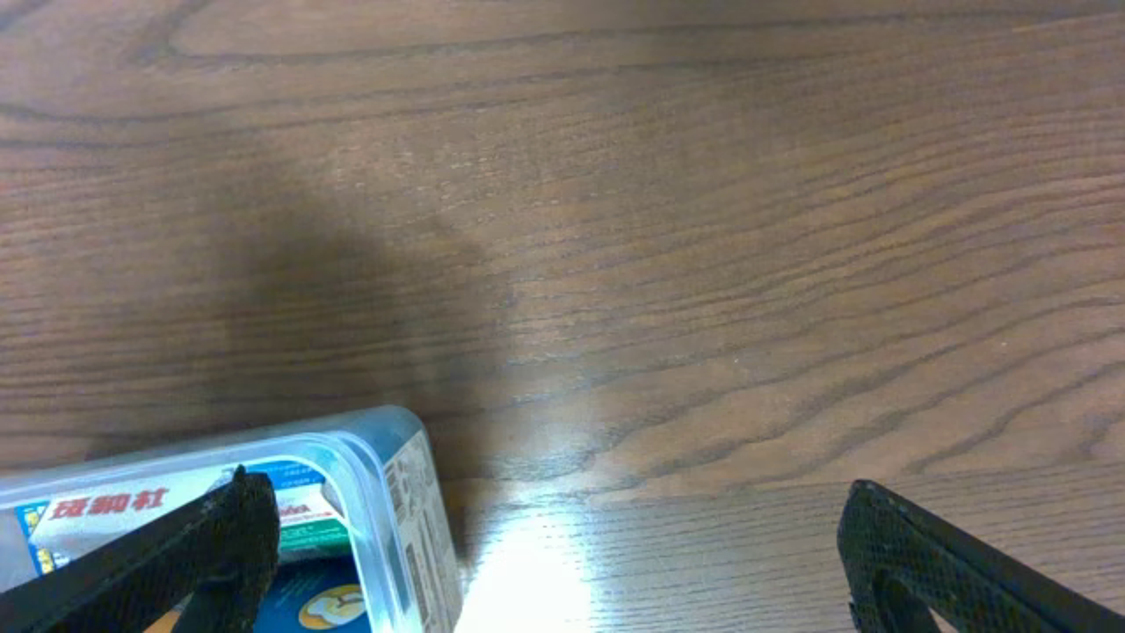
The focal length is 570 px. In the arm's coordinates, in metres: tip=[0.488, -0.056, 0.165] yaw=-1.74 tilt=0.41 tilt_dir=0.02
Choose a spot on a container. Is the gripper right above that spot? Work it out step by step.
Container: at (345, 463)
Spot straight below the gripper: (589, 380)
Gap right in the picture ≈ -0.077 m
Gap up in the picture ≈ -0.016 m
Picture right, in the arm's axes = (cos(yaw), sin(yaw)) = (cos(-1.74), sin(-1.74)) = (-0.168, -0.986)
Picture up, in the arm's axes = (-sin(yaw), cos(yaw)) = (0.986, -0.168)
Move = gap right × picture right + gap up × picture up = -0.077 × (-0.168, -0.986) + (-0.016) × (0.986, -0.168) = (-0.003, 0.079) m
Goal = tip + move = (0.488, -0.056) + (-0.003, 0.079) = (0.485, 0.023) m
Distance to move = √((-0.003)² + 0.079²) = 0.079 m
Lined up (within 0.02 m)? 0.079 ≥ 0.02, so no
